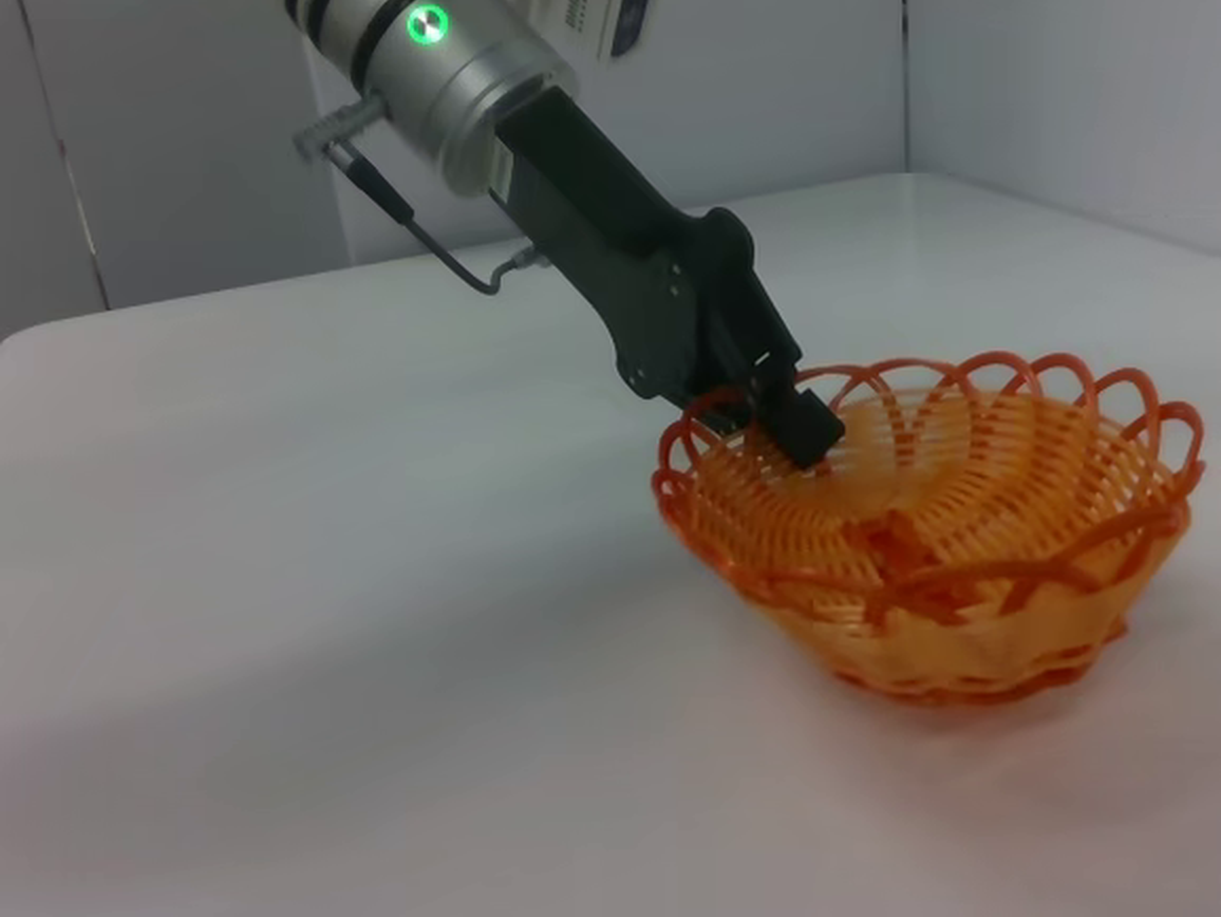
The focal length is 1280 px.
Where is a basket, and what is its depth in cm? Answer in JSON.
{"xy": [974, 541], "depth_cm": 37.2}
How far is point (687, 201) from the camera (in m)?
0.887
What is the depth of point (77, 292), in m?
1.066
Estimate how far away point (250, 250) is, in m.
1.089
